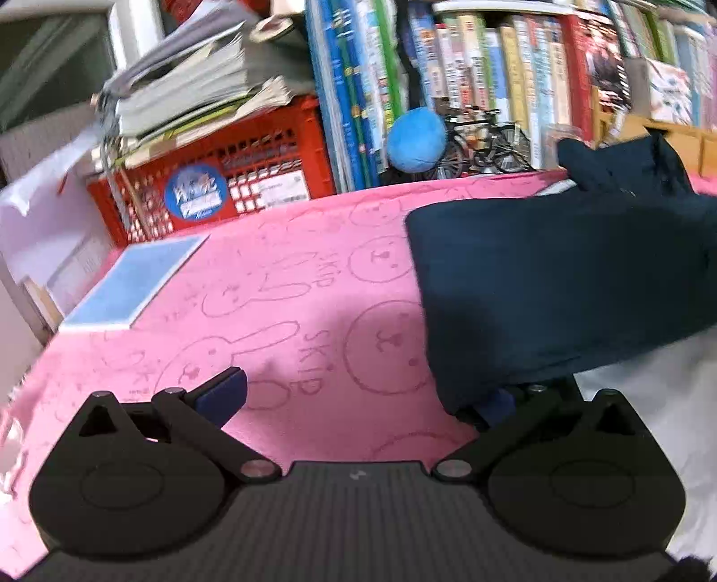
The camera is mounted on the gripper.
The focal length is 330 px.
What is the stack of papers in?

The stack of papers is in a red plastic basket.

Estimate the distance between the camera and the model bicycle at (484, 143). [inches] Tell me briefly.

Roughly 14.9 inches from the viewpoint.

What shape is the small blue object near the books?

Round, like a ball

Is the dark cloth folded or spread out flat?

The dark cloth is folded.

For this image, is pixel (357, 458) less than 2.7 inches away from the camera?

No

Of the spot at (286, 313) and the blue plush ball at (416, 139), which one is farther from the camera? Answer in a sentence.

I think the blue plush ball.

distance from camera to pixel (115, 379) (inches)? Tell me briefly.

Approximately 7.9 inches.

